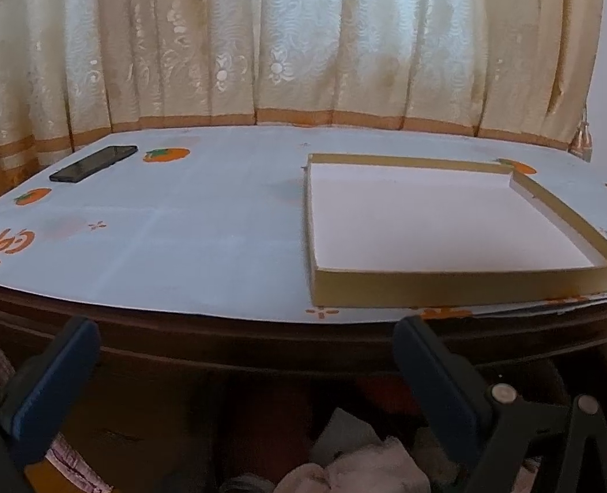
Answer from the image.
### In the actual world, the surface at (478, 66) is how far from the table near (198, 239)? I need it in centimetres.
70.9 cm

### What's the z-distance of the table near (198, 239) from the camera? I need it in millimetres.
300 mm

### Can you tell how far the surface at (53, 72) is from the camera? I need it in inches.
22.2 in

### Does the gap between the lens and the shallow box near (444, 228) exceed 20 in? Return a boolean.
False

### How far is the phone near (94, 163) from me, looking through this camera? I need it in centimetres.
48.4 cm

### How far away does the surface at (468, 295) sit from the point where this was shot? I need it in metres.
0.224 m

